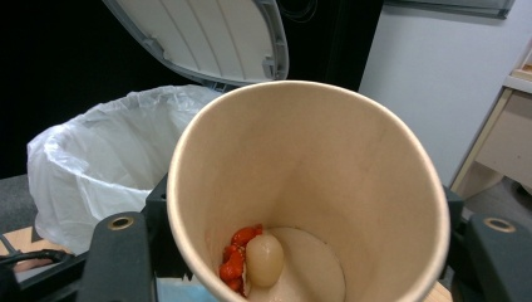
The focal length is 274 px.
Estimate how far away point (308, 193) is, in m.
0.14
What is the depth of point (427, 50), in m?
1.32
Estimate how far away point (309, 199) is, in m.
0.15
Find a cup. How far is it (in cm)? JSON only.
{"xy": [308, 194], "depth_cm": 14.4}
